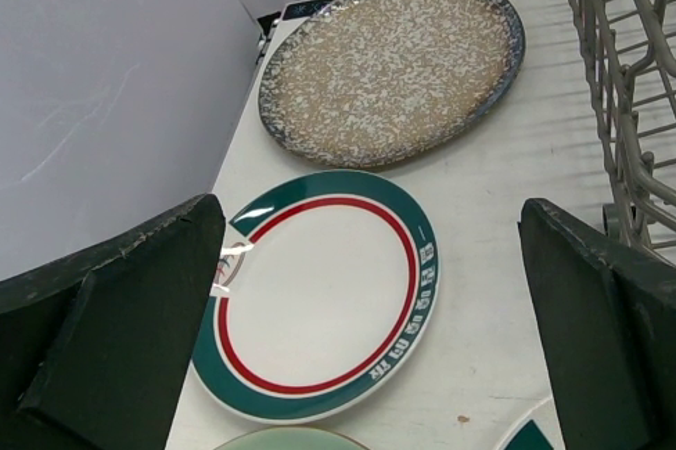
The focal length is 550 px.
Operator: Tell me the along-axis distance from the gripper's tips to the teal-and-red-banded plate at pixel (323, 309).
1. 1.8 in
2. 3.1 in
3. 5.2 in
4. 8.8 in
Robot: 2
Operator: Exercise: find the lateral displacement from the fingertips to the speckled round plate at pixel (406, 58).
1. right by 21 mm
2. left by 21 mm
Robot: 1
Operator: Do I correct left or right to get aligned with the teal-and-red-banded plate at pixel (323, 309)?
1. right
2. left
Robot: 2
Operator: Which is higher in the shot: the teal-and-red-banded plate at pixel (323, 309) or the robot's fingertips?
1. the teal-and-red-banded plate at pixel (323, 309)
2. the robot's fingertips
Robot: 2
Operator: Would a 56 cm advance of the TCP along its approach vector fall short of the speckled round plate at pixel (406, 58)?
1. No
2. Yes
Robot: 1
